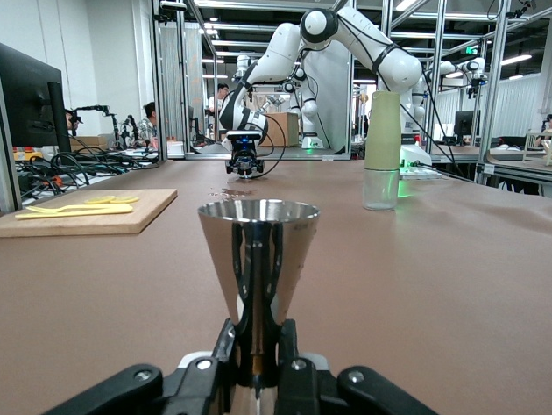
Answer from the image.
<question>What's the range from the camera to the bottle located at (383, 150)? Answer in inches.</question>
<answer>26.5 in</answer>
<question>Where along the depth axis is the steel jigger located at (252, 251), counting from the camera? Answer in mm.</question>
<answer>107 mm</answer>
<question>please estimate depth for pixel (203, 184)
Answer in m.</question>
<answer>1.031 m</answer>
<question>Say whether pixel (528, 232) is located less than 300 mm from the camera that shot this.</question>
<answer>no</answer>
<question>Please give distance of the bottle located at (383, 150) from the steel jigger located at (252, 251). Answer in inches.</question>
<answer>24.4 in</answer>
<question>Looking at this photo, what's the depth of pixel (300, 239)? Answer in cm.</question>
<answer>11.2 cm</answer>
